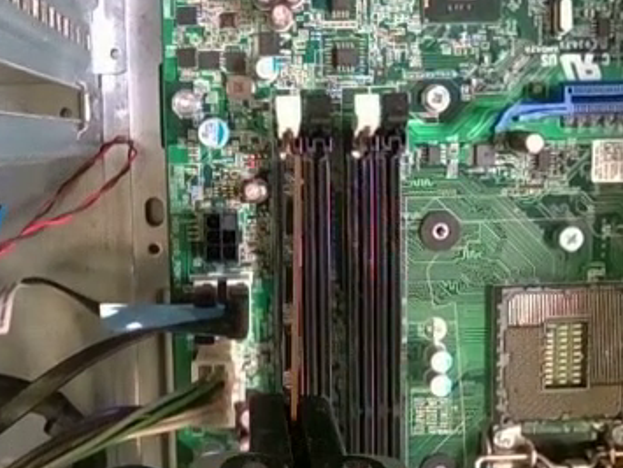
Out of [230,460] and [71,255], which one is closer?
[230,460]

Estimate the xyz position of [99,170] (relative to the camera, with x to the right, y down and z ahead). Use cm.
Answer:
(-6.5, -1.9, 20.8)

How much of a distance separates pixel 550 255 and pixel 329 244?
68 millimetres

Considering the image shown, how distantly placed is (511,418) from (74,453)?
0.131 meters

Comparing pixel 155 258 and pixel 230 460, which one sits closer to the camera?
pixel 230 460

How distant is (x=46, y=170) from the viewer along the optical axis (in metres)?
0.204

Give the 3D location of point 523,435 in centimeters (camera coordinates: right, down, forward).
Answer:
(6.4, 6.1, 22.1)

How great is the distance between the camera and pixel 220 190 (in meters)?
0.200

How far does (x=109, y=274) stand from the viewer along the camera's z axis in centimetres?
21.2

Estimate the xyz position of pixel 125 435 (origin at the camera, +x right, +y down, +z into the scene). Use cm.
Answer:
(-4.3, 4.6, 15.7)

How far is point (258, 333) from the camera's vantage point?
0.676ft

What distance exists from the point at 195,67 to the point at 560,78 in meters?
0.106

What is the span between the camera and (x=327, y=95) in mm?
181

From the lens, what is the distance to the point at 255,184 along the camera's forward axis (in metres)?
0.194

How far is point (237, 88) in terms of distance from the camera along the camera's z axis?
0.197 metres

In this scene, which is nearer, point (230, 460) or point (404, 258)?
point (230, 460)

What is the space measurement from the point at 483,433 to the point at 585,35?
0.122 m

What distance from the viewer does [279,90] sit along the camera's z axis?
19.9 centimetres

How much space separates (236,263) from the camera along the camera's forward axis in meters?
0.201

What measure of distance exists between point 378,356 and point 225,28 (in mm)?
105
